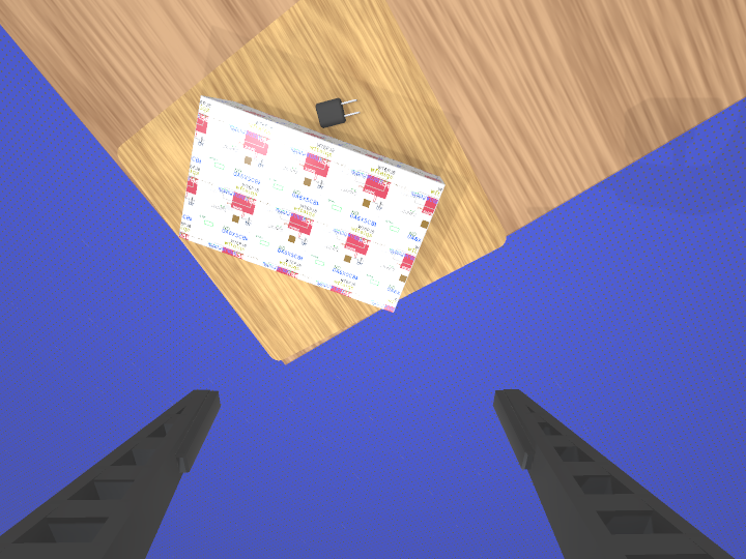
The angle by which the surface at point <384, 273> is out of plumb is 90 degrees.
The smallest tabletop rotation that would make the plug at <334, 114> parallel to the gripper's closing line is 14 degrees.
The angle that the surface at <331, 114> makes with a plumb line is 89 degrees.
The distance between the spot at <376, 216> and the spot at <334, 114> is 5.0 inches.
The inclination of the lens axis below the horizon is 69 degrees.
